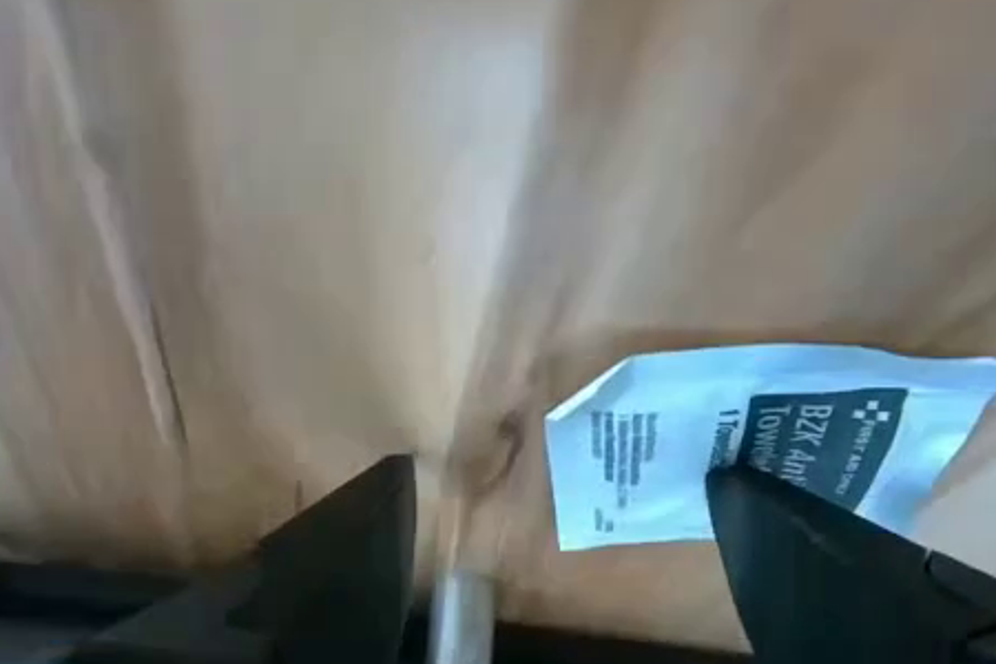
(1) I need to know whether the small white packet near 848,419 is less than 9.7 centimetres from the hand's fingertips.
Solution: yes
